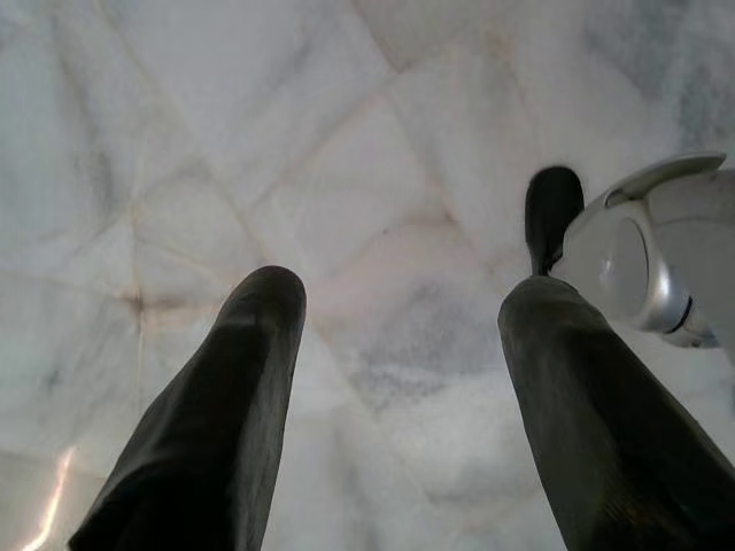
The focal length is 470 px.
How far does the marble floor seen at column 231, row 137 lie from the point of view of this shot? Measure in cm.
=> 64.7cm
Please estimate how far the spot at column 258, row 130 lies from the marble floor seen at column 231, row 137. Measure in cm.
=> 4.2cm
Say the depth of the spot at column 152, row 121. Measure in cm.
=> 66.3cm
From the camera, how far is the spot at column 105, row 343? Measure in cm.
=> 73.3cm
